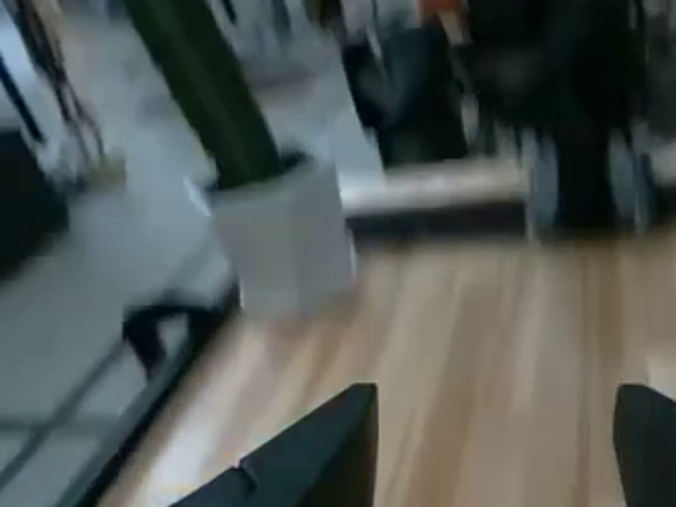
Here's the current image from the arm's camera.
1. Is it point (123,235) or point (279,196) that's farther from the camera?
Point (123,235).
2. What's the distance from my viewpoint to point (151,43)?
Approx. 23 inches.
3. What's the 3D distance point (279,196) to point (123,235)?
Approx. 118 inches.
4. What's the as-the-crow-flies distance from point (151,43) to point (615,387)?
Approx. 19 inches.
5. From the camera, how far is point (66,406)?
Approx. 89 inches.
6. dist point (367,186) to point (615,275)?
Approx. 16 inches.
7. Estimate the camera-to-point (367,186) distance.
Approx. 35 inches.
